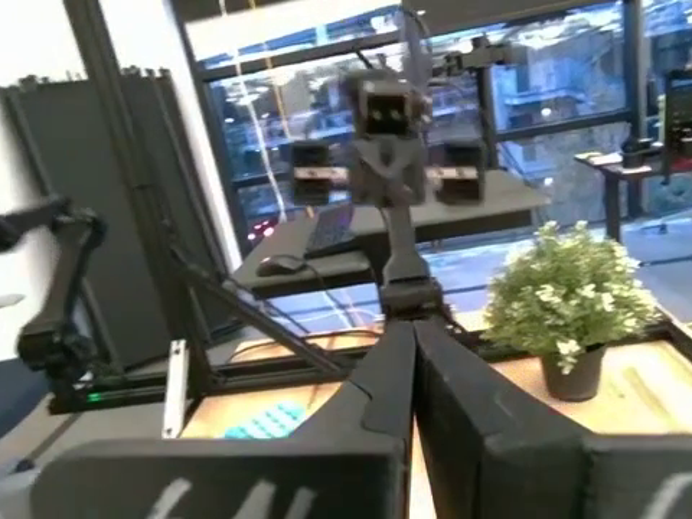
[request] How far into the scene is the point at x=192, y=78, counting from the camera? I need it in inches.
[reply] 147.4 in
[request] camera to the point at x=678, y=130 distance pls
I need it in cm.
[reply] 201.5 cm
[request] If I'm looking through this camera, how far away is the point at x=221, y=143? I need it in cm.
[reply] 385.6 cm
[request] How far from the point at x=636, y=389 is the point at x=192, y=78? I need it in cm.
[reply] 388.4 cm
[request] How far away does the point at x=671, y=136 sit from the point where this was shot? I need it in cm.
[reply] 204.3 cm
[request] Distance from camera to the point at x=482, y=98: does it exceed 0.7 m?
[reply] yes
